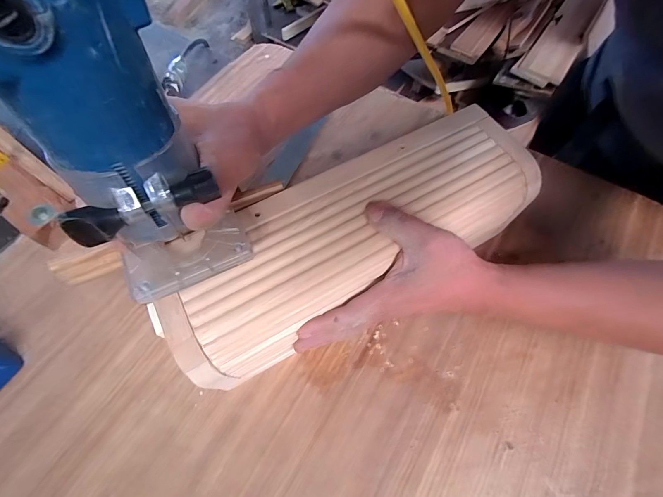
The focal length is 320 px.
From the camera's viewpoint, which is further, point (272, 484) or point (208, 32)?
point (208, 32)

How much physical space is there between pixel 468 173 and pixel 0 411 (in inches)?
20.85

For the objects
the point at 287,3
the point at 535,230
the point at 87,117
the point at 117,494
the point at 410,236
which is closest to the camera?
the point at 87,117

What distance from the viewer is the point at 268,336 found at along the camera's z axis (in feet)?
0.86

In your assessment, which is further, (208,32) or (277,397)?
(208,32)

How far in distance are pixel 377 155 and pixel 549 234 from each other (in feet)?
0.86

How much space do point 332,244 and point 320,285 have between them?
38 mm

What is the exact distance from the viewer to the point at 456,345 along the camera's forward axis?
35.0 cm

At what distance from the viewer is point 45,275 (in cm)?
38.3

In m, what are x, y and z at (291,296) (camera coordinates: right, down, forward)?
(-0.034, 0.040, 0.265)

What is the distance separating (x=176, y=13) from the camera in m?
1.90

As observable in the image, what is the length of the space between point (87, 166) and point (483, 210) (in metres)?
0.31

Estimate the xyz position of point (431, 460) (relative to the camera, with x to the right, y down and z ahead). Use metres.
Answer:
(0.096, 0.204, 0.305)

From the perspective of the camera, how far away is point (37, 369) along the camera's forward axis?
1.126ft

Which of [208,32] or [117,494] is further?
[208,32]

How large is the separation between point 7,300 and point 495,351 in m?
0.56

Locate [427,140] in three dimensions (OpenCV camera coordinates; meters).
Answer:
(0.099, -0.112, 0.328)

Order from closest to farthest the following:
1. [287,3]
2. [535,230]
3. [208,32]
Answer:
1. [535,230]
2. [287,3]
3. [208,32]

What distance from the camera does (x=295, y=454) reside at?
310 millimetres

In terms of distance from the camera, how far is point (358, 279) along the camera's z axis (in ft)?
0.91

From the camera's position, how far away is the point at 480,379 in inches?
13.18

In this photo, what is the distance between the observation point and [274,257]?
27.4cm

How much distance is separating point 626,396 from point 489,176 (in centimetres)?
27.1
